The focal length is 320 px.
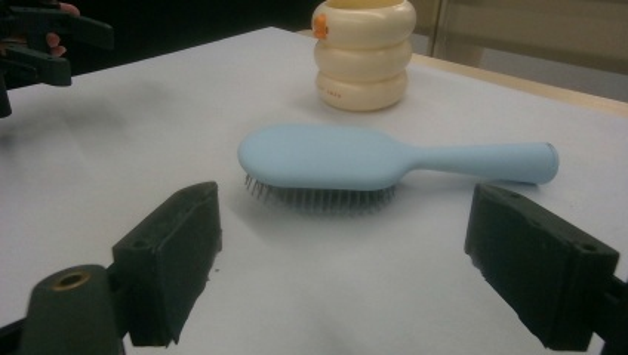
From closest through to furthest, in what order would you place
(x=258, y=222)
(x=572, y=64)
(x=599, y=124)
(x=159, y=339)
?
(x=159, y=339)
(x=258, y=222)
(x=599, y=124)
(x=572, y=64)

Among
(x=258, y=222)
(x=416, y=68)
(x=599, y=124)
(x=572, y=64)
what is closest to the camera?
(x=258, y=222)

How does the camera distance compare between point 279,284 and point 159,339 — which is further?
point 279,284

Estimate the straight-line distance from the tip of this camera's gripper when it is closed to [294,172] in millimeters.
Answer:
93

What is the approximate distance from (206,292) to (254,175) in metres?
0.075

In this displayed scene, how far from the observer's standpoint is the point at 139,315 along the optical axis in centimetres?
6.4

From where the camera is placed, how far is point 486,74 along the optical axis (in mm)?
468

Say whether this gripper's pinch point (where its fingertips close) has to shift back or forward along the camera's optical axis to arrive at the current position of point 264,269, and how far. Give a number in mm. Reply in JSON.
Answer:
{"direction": "forward", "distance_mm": 80}

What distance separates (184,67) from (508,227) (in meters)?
0.503

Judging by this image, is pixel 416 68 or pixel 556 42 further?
pixel 556 42

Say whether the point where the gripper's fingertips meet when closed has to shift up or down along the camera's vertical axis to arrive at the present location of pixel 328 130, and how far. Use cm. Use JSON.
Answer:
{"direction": "up", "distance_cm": 4.3}

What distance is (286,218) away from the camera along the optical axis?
0.739ft

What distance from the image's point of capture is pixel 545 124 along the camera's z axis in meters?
0.305

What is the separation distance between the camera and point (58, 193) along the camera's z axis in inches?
10.14

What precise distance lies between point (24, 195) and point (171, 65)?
0.995ft

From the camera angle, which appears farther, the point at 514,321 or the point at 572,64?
the point at 572,64

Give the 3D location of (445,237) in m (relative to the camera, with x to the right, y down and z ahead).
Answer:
(0.084, 0.038, 0.204)

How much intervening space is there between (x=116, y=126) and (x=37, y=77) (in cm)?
8.9

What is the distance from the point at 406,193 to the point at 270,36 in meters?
0.474

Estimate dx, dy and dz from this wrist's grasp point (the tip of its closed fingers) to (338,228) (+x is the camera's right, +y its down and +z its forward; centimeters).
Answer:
(0.8, 2.5, 10.3)

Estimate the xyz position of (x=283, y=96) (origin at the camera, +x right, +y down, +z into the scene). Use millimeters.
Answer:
(-35, -98, 385)

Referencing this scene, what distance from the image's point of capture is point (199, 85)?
16.86 inches

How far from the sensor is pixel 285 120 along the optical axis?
0.337 m

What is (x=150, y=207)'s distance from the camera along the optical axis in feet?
0.783

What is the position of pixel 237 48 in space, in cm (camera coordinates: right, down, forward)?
(-12.8, -22.2, 54.5)

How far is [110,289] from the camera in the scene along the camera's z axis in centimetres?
6.1

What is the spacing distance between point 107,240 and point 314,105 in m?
0.238
